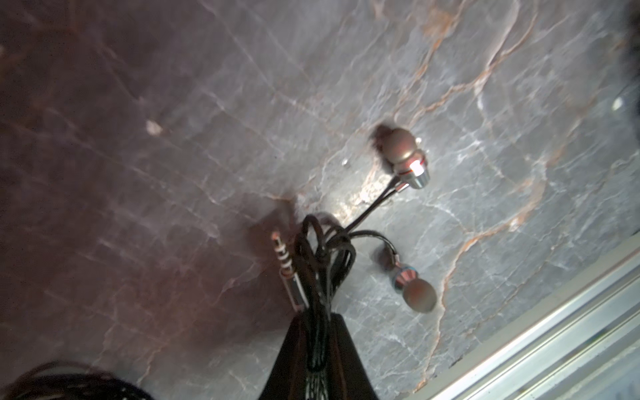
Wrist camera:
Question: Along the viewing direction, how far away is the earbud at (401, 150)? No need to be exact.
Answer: The depth is 8 centimeters.

